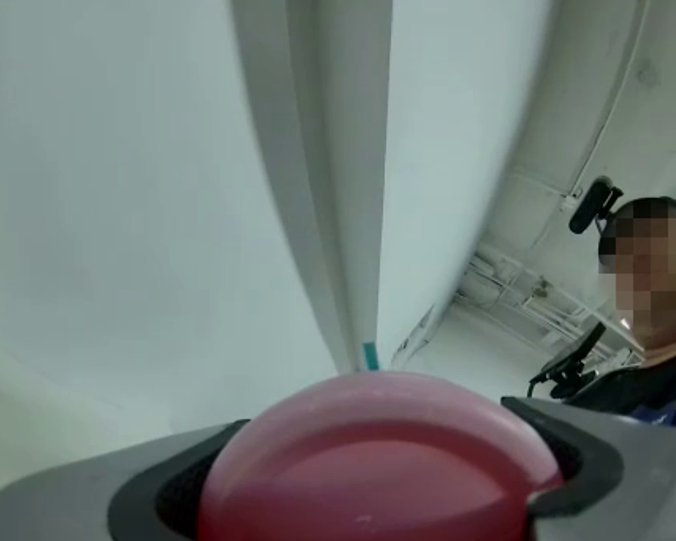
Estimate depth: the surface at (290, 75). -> 374 millimetres.
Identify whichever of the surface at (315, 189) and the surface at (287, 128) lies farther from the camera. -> The surface at (315, 189).
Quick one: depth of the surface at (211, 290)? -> 497 millimetres.
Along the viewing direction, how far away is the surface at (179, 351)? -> 495 millimetres.
